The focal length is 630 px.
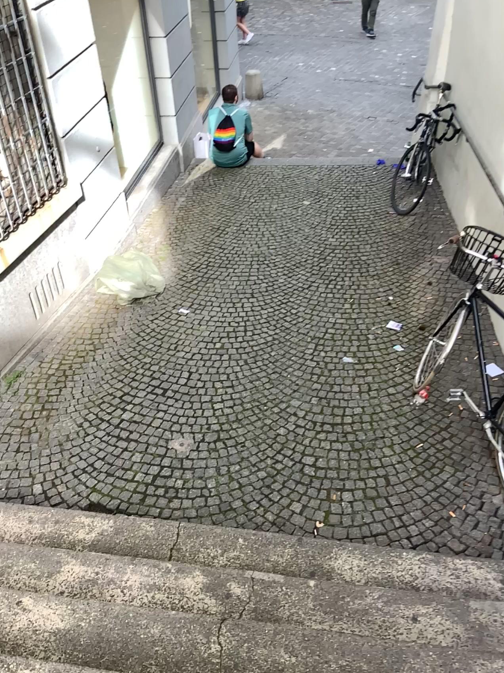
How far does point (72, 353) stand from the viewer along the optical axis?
440 centimetres

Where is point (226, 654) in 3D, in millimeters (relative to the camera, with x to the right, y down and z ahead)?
(-84, 1074, 2126)

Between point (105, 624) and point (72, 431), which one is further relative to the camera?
point (72, 431)

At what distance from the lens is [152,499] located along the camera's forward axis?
130 inches

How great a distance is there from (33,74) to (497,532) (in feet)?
12.6

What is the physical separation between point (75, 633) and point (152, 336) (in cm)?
261

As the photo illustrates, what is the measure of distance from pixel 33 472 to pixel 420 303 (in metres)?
2.98

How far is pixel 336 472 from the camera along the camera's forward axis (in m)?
3.46

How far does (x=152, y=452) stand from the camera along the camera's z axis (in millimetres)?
3619

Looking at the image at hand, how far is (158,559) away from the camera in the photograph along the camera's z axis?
8.93 feet

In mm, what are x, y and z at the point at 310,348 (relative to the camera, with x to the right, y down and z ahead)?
(412, 83, 4449)

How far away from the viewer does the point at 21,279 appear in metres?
4.23

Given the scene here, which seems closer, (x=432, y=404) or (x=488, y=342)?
(x=432, y=404)

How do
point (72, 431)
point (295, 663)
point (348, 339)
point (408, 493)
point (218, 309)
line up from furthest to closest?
point (218, 309) > point (348, 339) > point (72, 431) > point (408, 493) > point (295, 663)

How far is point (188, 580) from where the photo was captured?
2.55m

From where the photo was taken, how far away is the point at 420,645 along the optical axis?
7.18 feet

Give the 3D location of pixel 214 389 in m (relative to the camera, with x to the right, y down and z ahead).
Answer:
(-0.24, 0.35, 4.09)

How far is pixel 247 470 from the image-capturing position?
3.49 metres

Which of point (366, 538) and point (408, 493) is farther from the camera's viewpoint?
point (408, 493)

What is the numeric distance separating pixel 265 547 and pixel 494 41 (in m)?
3.83

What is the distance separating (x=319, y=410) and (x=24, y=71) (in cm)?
282

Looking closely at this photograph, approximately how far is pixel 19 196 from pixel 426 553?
3281 millimetres

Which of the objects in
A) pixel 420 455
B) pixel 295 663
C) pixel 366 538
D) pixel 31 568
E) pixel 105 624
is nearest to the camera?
pixel 295 663
